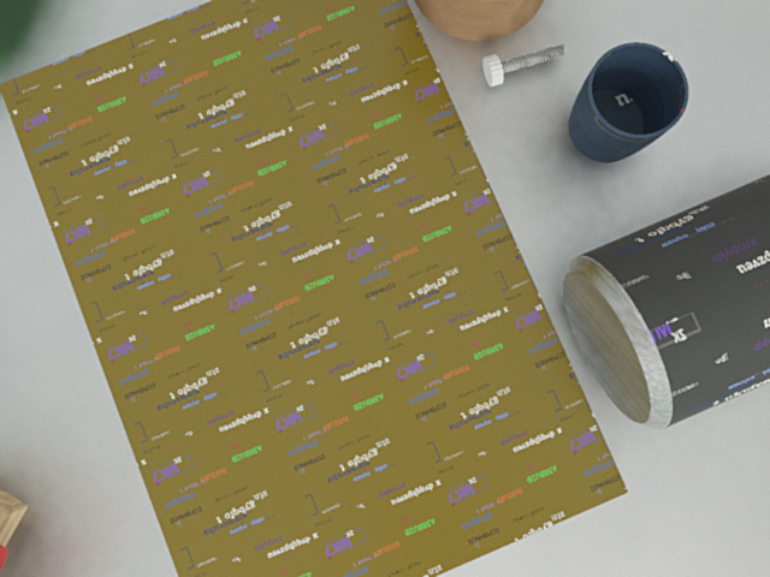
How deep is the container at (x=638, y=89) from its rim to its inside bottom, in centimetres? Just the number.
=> 3.4
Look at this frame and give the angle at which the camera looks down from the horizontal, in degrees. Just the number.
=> 83
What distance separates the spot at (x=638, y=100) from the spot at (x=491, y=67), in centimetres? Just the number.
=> 6.2
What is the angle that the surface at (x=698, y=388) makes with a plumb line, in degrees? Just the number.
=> 49
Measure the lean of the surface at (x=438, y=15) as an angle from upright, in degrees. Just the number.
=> 2
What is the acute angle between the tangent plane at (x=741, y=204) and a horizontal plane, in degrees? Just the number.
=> 54
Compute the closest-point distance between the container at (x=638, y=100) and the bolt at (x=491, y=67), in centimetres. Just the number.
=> 1.7
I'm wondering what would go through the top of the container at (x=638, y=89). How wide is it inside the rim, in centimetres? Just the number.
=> 3.4
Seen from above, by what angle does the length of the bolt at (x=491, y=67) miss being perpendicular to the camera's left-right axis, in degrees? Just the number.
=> 77
